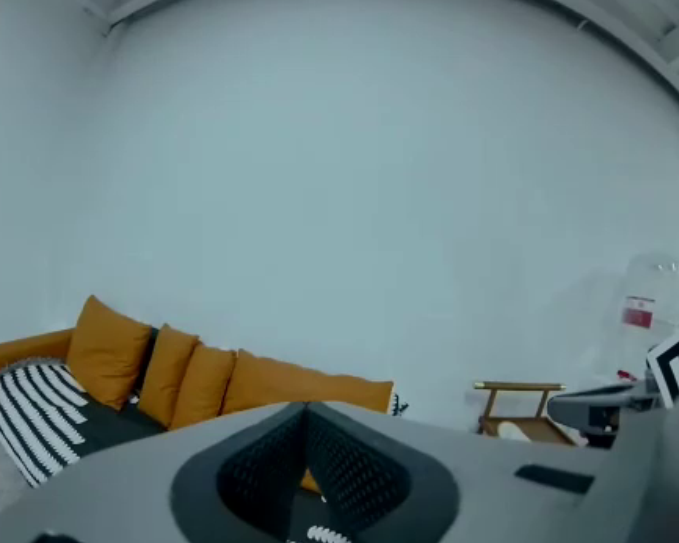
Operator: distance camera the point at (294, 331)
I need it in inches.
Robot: 31.4 inches
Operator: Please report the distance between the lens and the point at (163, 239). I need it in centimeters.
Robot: 82.3 centimeters
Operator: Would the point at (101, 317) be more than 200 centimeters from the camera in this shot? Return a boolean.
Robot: False
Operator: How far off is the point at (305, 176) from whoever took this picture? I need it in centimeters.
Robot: 80.5 centimeters
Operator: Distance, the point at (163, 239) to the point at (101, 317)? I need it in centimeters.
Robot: 46.0 centimeters
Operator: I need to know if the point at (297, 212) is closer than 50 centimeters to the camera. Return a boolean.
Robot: False
